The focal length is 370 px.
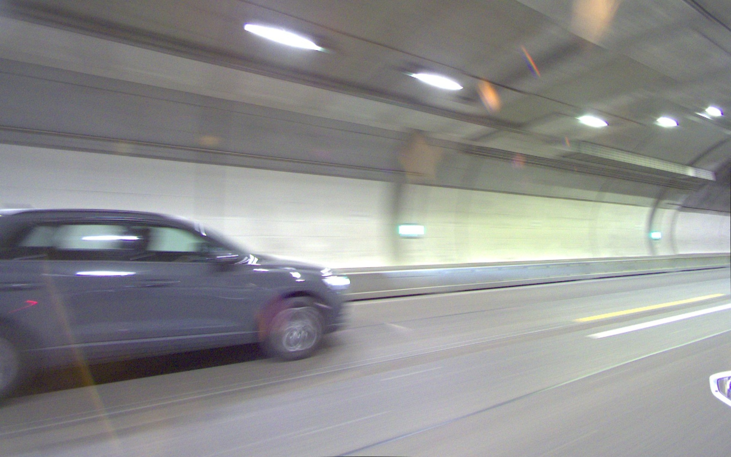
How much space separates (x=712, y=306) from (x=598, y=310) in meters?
2.88

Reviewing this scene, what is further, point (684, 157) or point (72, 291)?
point (684, 157)

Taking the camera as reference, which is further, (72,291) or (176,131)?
(176,131)

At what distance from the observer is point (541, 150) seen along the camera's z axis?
617 inches

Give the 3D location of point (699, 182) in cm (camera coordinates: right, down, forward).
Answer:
(2175, -306, 2457)

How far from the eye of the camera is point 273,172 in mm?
11326

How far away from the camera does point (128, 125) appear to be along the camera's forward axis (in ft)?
30.0

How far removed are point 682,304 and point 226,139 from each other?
11.6 metres

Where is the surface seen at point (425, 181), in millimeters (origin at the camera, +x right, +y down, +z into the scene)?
(2178, -1816, 14283)

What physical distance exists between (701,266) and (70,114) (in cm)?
2307

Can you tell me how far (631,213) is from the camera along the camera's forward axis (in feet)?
74.4

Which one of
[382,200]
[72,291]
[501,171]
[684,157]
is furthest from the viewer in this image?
[684,157]

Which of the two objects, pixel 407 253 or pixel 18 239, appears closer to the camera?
pixel 18 239

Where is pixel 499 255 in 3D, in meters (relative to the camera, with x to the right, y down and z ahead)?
(5.84, 1.02, 16.68)

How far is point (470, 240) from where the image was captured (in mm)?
15989

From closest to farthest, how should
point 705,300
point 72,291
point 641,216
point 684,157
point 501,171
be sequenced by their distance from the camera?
point 72,291
point 705,300
point 501,171
point 684,157
point 641,216

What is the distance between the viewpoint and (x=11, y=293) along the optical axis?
293cm

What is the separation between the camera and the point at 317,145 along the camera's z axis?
11654mm

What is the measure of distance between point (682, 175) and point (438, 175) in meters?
17.9

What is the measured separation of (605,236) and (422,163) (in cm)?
1408

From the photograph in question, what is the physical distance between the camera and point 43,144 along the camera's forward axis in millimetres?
8554

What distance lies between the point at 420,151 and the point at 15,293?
11949 mm

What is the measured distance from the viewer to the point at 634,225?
23.2 metres
